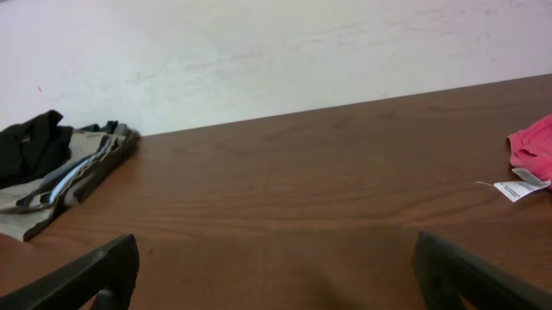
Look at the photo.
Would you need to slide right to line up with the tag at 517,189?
yes

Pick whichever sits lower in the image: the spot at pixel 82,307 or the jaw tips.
the spot at pixel 82,307

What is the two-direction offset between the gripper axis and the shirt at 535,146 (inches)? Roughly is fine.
right 12 in / down 2 in

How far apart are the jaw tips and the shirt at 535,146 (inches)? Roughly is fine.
about 15 in

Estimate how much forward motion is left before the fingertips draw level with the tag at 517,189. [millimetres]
about 190 mm

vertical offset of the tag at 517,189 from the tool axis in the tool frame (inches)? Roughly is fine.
down 4 in

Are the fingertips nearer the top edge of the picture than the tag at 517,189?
no

